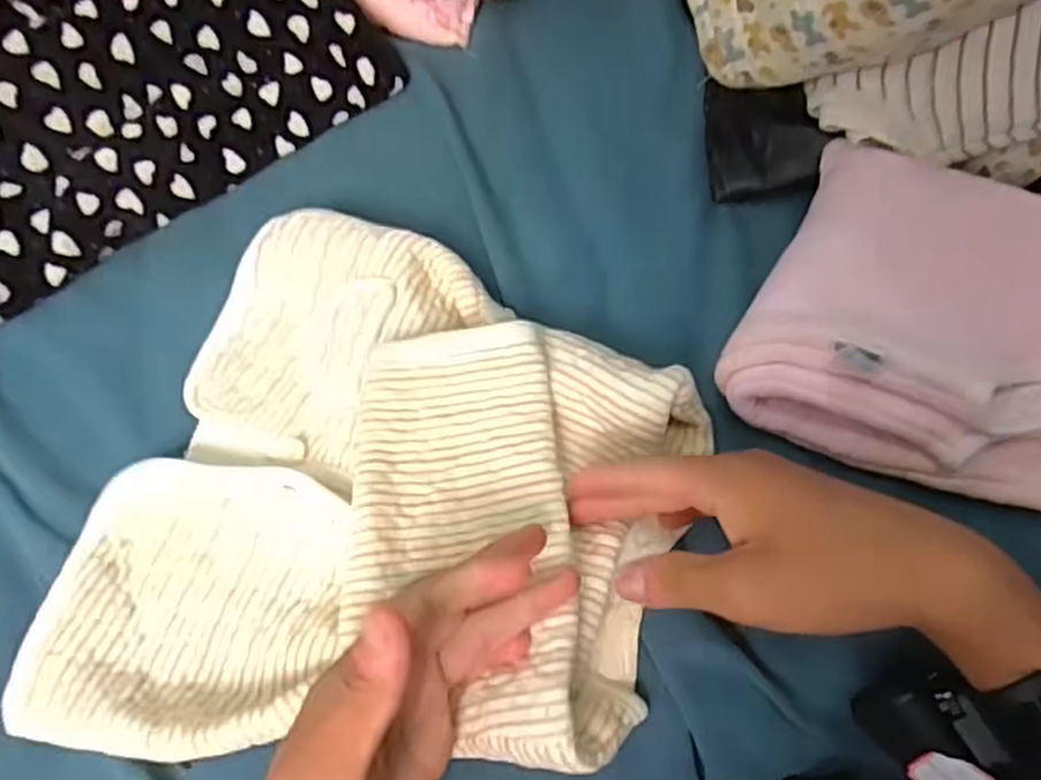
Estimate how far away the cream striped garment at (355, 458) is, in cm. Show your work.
Endpoints: (5, 728), (691, 378)
True span ~ 36.0 cm
Apparent span = sqrt((691 - 5)**2 + (728 - 378)**2) = 770 px
Focal length ~ 780 px
Depth = focal length * true span / apparent span = 780 * 36.0 / 770 = 36.5 cm
